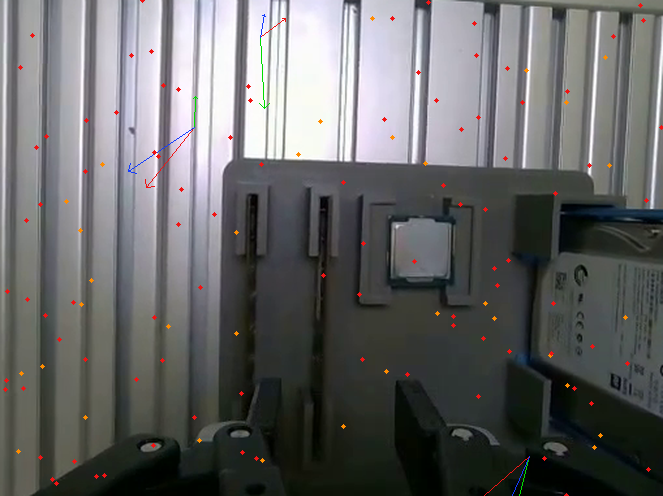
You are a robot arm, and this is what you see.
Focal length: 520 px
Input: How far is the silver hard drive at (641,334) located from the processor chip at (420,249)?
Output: The distance is about 0.103 m.
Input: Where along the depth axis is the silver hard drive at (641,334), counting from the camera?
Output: Close to 0.211 m.
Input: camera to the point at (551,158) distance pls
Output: The camera is 0.302 m from the point at (551,158).
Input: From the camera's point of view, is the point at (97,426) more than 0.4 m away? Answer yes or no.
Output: no
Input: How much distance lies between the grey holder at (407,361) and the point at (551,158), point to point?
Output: About 0.144 m, straight-line.
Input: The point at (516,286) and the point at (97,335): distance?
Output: Somewhere around 0.231 m.
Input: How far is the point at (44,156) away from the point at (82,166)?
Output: Looks like 0.021 m.
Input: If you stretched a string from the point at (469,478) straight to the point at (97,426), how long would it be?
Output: 0.246 m
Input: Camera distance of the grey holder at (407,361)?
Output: I'd say 0.286 m.
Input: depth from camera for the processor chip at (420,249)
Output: Depth: 0.271 m.
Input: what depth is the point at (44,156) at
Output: The depth is 0.263 m.
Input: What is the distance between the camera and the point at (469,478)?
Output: That's 0.092 m.
